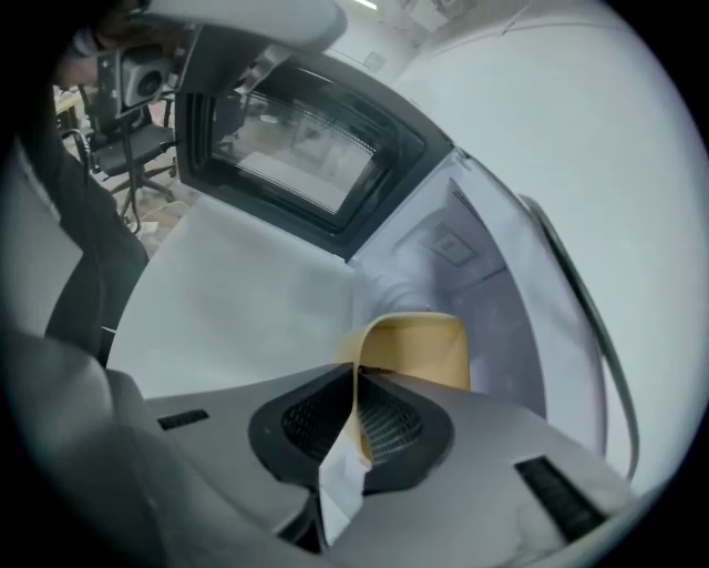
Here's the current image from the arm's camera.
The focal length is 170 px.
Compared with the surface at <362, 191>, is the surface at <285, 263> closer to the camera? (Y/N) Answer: N
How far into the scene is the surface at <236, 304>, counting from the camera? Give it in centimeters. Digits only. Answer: 20.9
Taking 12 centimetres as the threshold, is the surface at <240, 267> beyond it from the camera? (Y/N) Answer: Y
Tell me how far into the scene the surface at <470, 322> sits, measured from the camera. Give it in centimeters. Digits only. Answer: 33.2
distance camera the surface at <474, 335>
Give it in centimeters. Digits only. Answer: 31.4
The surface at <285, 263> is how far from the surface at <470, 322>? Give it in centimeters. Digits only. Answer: 40.2
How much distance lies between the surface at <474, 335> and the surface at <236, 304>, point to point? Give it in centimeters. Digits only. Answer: 45.4
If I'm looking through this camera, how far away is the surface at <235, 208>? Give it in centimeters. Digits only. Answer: 23.7
